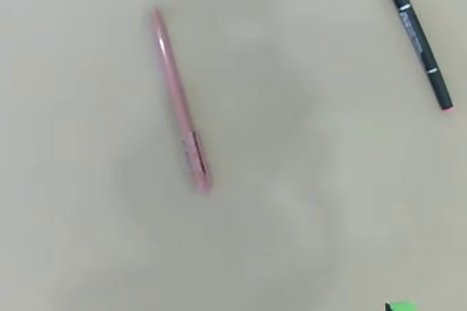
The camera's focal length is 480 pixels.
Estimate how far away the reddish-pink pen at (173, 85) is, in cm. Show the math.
Actual size: about 14.1 cm
Opposite edges: (152, 11), (205, 191)
Size in pixels = sqrt((205 - 152)^2 + (191 - 11)^2) = 188 px
Depth = focal length * actual size / size in pixels = 480 * 14.1 / 188 = 36.0 cm
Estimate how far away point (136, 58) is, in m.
0.340
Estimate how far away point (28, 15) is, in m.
0.328
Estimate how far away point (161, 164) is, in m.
0.362
